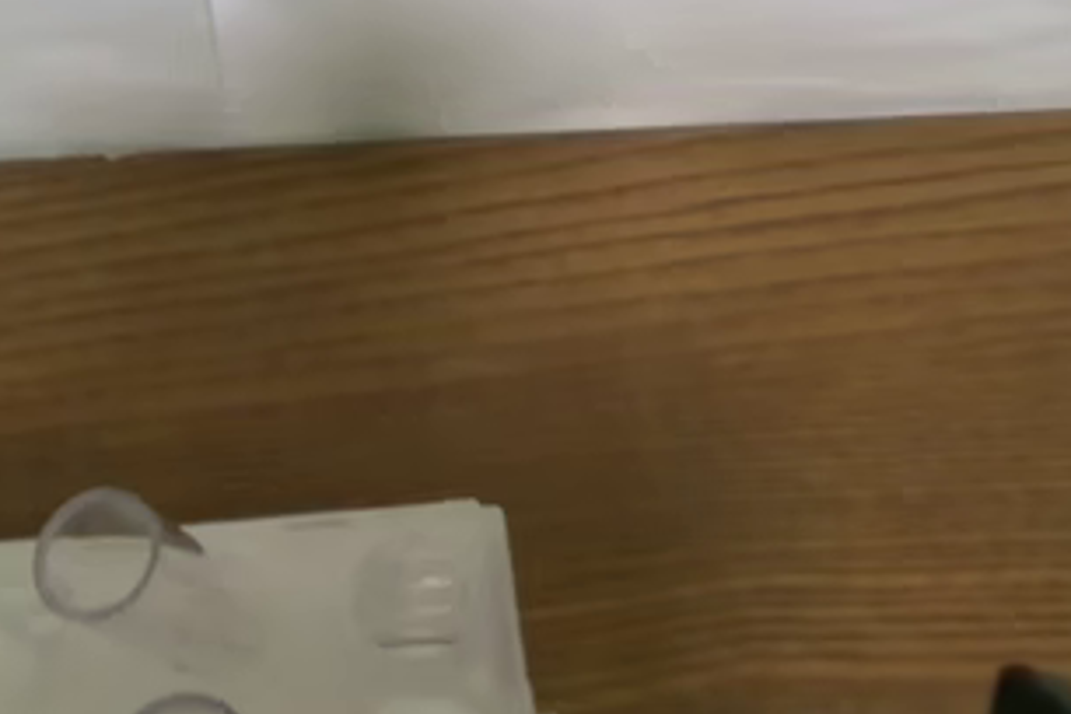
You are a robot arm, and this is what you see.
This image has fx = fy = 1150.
Can the hand, opened 1.3 inches, get around the test tube at pixel (131, 582)?
Answer:
Yes
Estimate the actual length of the test tube at pixel (131, 582). (in inches) Use a full sentence.
Answer:
At its longest, the test tube at pixel (131, 582) measures roughly 1.4 inches.
Please tell me the depth of the test tube at pixel (131, 582) as seen from the camera. (in inches) Use a full sentence.
Answer:
From where the picture was taken, the test tube at pixel (131, 582) is about 7.1 inches away.
